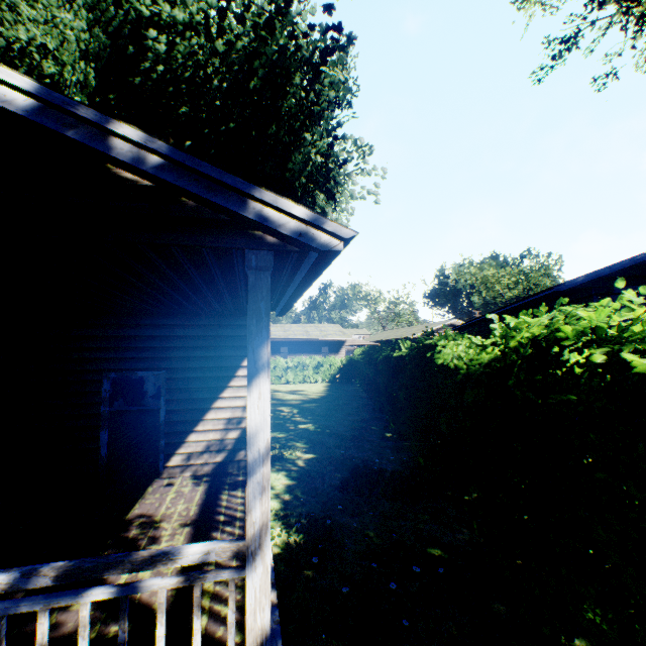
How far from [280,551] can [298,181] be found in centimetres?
1451

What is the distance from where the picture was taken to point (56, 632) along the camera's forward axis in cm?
307

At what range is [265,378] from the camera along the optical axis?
273 cm

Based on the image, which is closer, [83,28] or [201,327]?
[201,327]

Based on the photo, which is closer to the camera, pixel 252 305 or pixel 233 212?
pixel 233 212

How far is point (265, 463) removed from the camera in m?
2.67

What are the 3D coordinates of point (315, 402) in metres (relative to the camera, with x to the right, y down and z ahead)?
(-0.42, 4.40, 17.94)

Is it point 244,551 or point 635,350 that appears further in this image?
point 244,551

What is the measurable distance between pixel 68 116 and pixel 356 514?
6.08 m

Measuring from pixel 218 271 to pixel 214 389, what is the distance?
4580 millimetres

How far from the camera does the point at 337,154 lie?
40.2 ft

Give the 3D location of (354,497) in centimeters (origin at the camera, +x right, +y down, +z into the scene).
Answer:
(60, 328, 609)

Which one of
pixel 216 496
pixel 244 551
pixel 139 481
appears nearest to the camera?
pixel 244 551

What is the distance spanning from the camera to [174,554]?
250 centimetres

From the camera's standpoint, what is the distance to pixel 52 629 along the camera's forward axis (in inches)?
122

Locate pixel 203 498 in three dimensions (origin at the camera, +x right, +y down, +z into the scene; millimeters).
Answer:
(-2184, 3198, 5898)

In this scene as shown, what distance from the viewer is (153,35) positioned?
34.8 feet

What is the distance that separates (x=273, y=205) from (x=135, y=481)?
276 inches

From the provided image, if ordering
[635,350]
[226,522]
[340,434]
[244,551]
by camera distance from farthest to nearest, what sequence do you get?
[340,434] > [226,522] > [244,551] > [635,350]

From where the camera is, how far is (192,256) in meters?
2.95

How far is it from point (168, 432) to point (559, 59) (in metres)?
17.6

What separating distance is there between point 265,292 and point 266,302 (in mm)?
89

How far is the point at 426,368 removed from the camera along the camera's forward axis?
6.39 metres
